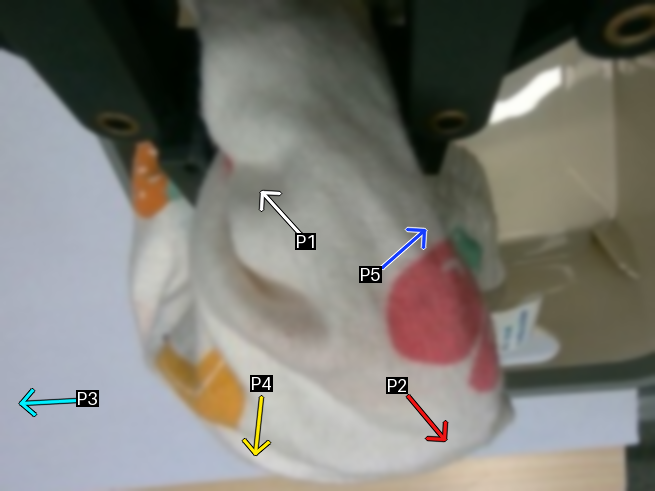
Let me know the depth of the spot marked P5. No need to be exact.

Depth: 0.06 meters.

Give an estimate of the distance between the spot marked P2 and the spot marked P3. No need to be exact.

Estimated: 0.42 meters.

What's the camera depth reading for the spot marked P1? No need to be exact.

It's about 0.07 meters away.

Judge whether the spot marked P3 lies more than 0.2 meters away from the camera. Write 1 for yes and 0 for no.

1

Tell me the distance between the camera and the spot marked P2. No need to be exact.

That's 0.07 meters.

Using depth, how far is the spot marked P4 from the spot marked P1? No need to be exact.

Straight line: 0.05 meters.

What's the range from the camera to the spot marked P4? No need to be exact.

The camera is 0.09 meters from the spot marked P4.

